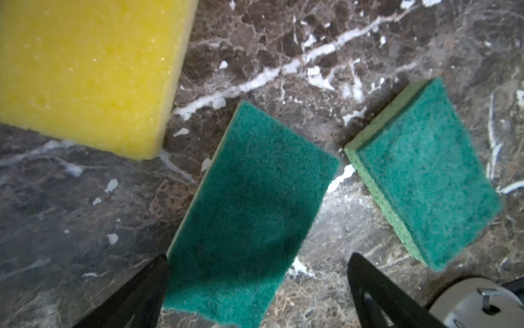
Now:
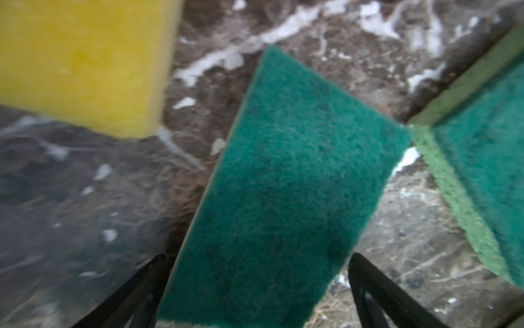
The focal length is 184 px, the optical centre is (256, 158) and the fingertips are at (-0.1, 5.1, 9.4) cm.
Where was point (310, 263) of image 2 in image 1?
[272, 254]
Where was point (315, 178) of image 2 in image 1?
[274, 190]
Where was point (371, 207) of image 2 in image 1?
[314, 211]
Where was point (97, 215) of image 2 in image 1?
[102, 222]
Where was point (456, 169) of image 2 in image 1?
[375, 179]
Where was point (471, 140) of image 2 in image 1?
[379, 160]
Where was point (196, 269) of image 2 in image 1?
[184, 261]
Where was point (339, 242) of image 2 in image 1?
[293, 237]
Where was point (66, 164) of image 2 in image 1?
[80, 180]
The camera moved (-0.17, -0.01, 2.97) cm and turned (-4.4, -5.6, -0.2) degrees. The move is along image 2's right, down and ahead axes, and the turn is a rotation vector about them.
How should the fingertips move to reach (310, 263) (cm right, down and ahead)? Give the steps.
Same point in image 1: (272, 254)
Lens distortion: small
Corrected for the turn = (272, 254) rotated by (4.4, 5.6, 0.2) degrees = (289, 238)
Disparity in y = 238 - 263 = -25 px
Pixels from centre = 238 - 158 = 80 px
Depth = (focal length · move down - pixels from centre · move ahead) / disparity = (184 · (-0.01) - 80 · 2.97) / (-25) = (-1.84 - 237.6) / (-25) = -239.44 / (-25) = 9.6 cm
Right of the camera ≈ 2.8 cm
Down from the camera ≈ 5.1 cm
From the fingertips = (right, down, depth) - fingertips = (2.8, 5.1, 9.6) - (-0.1, 5.1, 9.4) = (2.9, 0.0, 0.2) cm
Between the fingers? maybe
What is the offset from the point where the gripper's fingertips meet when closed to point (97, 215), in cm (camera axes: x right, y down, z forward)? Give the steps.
Same point in image 1: (102, 222)
Lens distortion: small
Corrected for the turn = (102, 222) rotated by (4.4, 5.6, 0.2) degrees = (133, 202)
Disparity in x = 133 - 97 = 36 px
Pixels from centre = 133 - 256 = -123 px
Depth = (focal length · move right - pixels from centre · move ahead) / disparity = (184 · (-0.17) - (-123) · 2.97) / 36 = (-31.28 - (-365.31)) / 36 = 334.03 / 36 = 9.3 cm
Right of the camera ≈ -8.0 cm
Down from the camera ≈ 2.7 cm
From the fingertips = (right, down, depth) - fingertips = (-8.0, 2.7, 9.3) - (-0.1, 5.1, 9.4) = (-7.9, -2.4, -0.1) cm
Between the fingers? no
